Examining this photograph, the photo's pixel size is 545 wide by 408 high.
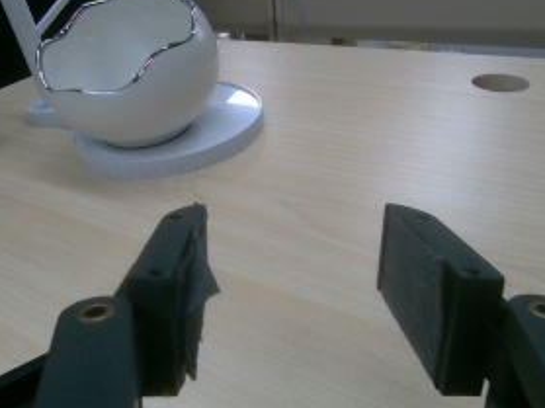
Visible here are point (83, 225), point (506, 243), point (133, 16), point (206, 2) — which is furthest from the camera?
point (206, 2)

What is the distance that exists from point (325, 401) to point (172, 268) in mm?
121

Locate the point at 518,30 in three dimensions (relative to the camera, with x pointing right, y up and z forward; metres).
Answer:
(0.815, 0.577, 1.440)

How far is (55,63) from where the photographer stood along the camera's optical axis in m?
0.32

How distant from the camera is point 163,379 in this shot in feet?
0.24

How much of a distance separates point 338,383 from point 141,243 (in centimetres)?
14.2

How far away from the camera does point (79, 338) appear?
0.198 feet

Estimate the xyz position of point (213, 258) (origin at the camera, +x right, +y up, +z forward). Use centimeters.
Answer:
(-3.3, -3.1, 23.9)

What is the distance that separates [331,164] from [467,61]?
259mm

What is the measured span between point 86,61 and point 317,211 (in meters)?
0.23

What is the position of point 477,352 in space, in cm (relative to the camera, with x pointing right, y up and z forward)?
(3.6, -2.6, 7.5)

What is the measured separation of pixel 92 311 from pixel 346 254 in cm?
18.0

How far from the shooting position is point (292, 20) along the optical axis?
1.68 m

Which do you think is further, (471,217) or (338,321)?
(471,217)

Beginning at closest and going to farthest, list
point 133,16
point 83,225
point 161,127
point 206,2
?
point 83,225
point 161,127
point 133,16
point 206,2

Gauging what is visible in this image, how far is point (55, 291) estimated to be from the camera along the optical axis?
0.23m

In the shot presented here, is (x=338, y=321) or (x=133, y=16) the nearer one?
(x=338, y=321)

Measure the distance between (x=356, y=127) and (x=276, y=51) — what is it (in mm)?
240

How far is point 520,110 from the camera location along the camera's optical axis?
359 mm

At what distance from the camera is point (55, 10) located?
0.38 meters

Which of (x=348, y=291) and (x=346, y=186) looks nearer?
(x=348, y=291)

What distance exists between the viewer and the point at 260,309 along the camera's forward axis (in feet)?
0.68

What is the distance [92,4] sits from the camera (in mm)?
338
